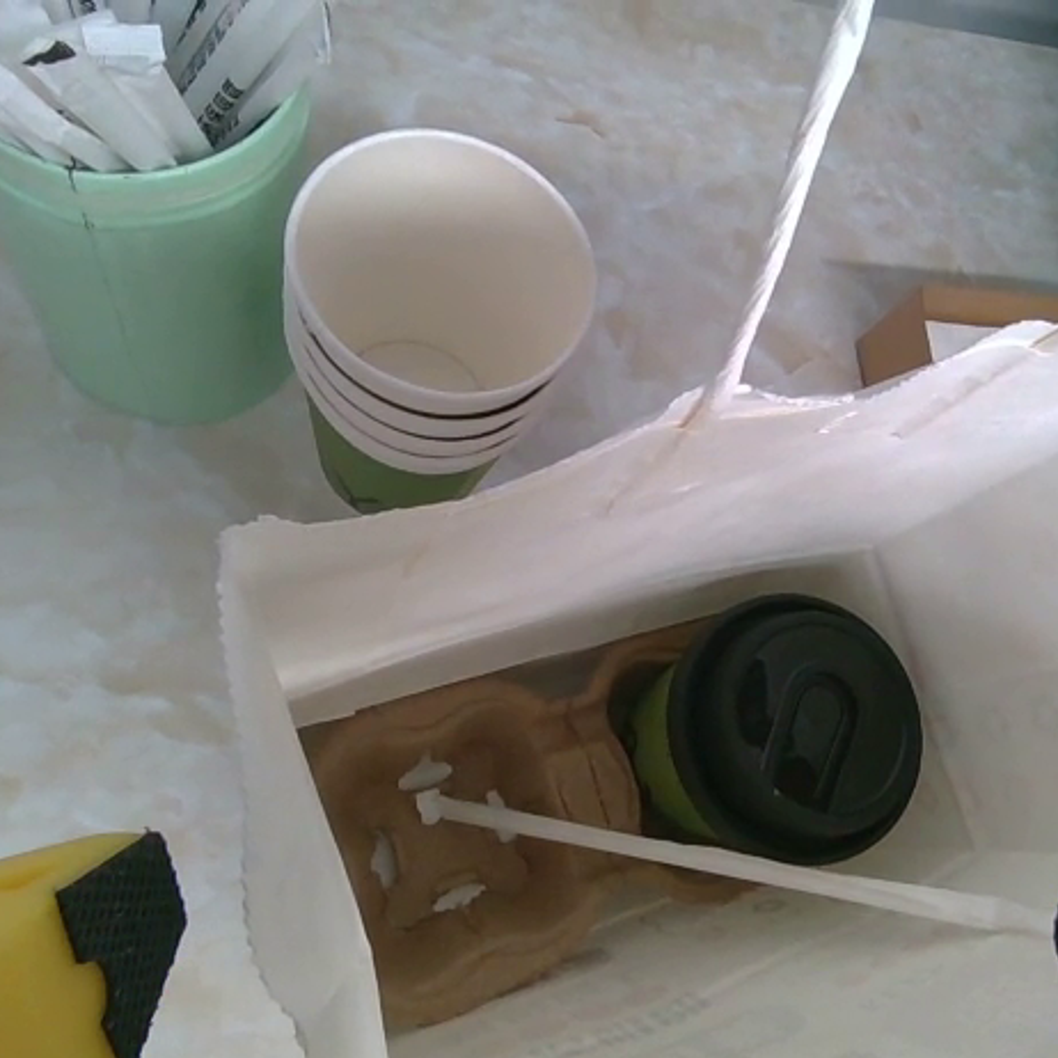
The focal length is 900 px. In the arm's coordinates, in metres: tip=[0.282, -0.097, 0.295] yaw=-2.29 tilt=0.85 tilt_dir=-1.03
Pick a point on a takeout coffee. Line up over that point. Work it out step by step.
Takeout coffee: at (786, 733)
Spot straight below the gripper: (373, 877)
Gap right in the picture ≈ 0.110 m
Gap up in the picture ≈ 0.043 m
Picture right, in the arm's axes = (cos(yaw), sin(yaw)) = (cos(-2.29), sin(-2.29)) = (-0.659, -0.752)
Picture up, in the arm's axes = (-sin(yaw), cos(yaw)) = (0.752, -0.659)
Move = gap right · picture right + gap up · picture up = 0.110 · (-0.659, -0.752) + 0.043 · (0.752, -0.659) = (-0.040, -0.111) m
Goal = tip + move = (0.282, -0.097) + (-0.040, -0.111) = (0.242, -0.208) m
Distance to move = √((-0.040)² + (-0.111)²) = 0.118 m
Already lined up (within 0.02 m)? 0.118 ≥ 0.02, so no
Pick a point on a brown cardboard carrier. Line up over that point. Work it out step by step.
Brown cardboard carrier: at (468, 837)
Spot straight below the gripper: (373, 877)
Gap right in the picture ≈ 0.036 m
Gap up in the picture ≈ 0.015 m
Picture right, in the arm's axes = (cos(yaw), sin(yaw)) = (cos(-2.29), sin(-2.29)) = (-0.659, -0.752)
Picture up, in the arm's axes = (-sin(yaw), cos(yaw)) = (0.752, -0.659)
Move = gap right · picture right + gap up · picture up = 0.036 · (-0.659, -0.752) + 0.015 · (0.752, -0.659) = (-0.012, -0.037) m
Goal = tip + move = (0.282, -0.097) + (-0.012, -0.037) = (0.270, -0.134) m
Distance to move = √((-0.012)² + (-0.037)²) = 0.039 m
Already lined up (within 0.02 m)? 0.039 ≥ 0.02, so no
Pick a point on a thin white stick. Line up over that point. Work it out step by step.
Thin white stick: at (697, 853)
Spot straight below the gripper: (373, 877)
Gap right in the picture ≈ 0.093 m
Gap up in the picture ≈ 0.008 m
Picture right, in the arm's axes = (cos(yaw), sin(yaw)) = (cos(-2.29), sin(-2.29)) = (-0.659, -0.752)
Picture up, in the arm's axes = (-sin(yaw), cos(yaw)) = (0.752, -0.659)
Move = gap right · picture right + gap up · picture up = 0.093 · (-0.659, -0.752) + 0.008 · (0.752, -0.659) = (-0.055, -0.075) m
Goal = tip + move = (0.282, -0.097) + (-0.055, -0.075) = (0.227, -0.172) m
Distance to move = √((-0.055)² + (-0.075)²) = 0.093 m
Already lined up (within 0.02 m)? 0.093 ≥ 0.02, so no
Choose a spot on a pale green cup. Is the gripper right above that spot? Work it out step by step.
Pale green cup: at (147, 275)
Spot straight below the gripper: (373, 877)
Gap right in the picture ≈ -0.094 m
Gap up in the picture ≈ 0.171 m
Picture right, in the arm's axes = (cos(yaw), sin(yaw)) = (cos(-2.29), sin(-2.29)) = (-0.659, -0.752)
Picture up, in the arm's axes = (-sin(yaw), cos(yaw)) = (0.752, -0.659)
Move = gap right · picture right + gap up · picture up = -0.094 · (-0.659, -0.752) + 0.171 · (0.752, -0.659) = (0.191, -0.042) m
Goal = tip + move = (0.282, -0.097) + (0.191, -0.042) = (0.473, -0.139) m
Distance to move = √(0.191² + (-0.042)²) = 0.196 m
Lined up (within 0.02 m)? 0.196 ≥ 0.02, so no
